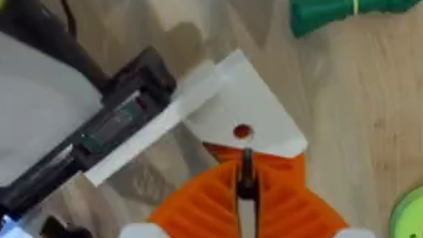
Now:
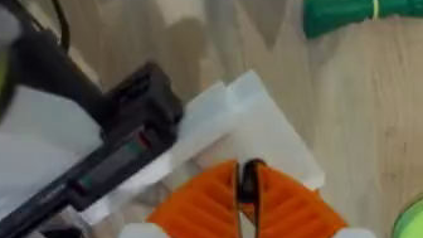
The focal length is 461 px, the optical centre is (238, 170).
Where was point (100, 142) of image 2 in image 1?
[101, 106]
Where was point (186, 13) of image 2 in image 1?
[183, 18]
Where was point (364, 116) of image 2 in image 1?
[353, 109]
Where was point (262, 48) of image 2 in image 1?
[254, 47]
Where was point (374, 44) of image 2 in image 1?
[358, 40]
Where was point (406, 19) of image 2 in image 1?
[386, 15]
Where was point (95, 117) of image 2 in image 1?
[98, 88]
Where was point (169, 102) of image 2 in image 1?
[163, 75]
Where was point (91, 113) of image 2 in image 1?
[95, 85]
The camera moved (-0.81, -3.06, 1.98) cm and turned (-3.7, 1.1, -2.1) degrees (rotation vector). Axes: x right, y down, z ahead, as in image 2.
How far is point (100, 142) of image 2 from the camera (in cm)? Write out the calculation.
Match in image 1: (101, 106)
Lens distortion: small
With the camera's turn undone = (101, 106) rotated by (3.7, -1.1, 2.1) degrees = (93, 70)
Shift in y = 70 - 142 = -72 px
Pixels from centre = 70 - 170 = -100 px
Depth = (focal length · move down - pixels from centre · move ahead) / shift = (461 · (-3.06) - (-100) · 1.98) / (-72) = (-1410.66 - (-198)) / (-72) = -1212.66 / (-72) = 16.8 cm
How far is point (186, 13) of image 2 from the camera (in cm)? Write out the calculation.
Match in image 1: (183, 18)
Lens distortion: small
With the camera's turn undone = (183, 18) rotated by (3.7, -1.1, 2.1) degrees = (179, -18)
Shift in y = -18 - 13 = -31 px
Pixels from centre = -18 - 170 = -188 px
Depth = (focal length · move down - pixels from centre · move ahead) / shift = (461 · (-3.06) - (-188) · 1.98) / (-31) = (-1410.66 - (-372.24)) / (-31) = -1038.42 / (-31) = 33.5 cm
